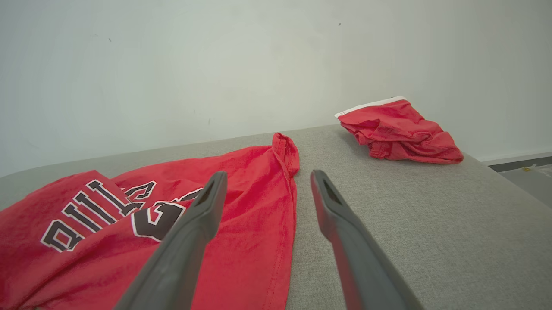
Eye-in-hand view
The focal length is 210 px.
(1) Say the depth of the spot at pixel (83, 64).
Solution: ~0.531 meters.
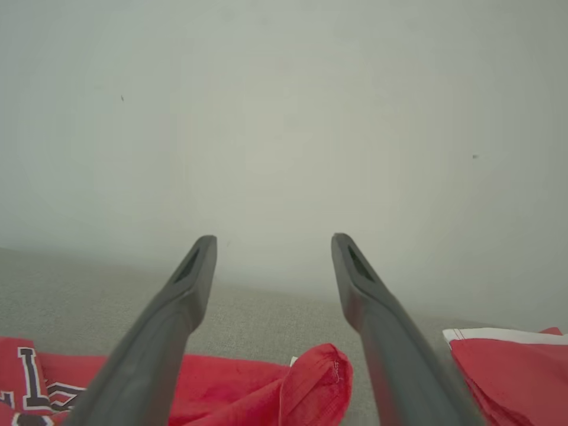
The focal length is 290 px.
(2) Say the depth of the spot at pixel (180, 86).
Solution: ~0.485 meters.
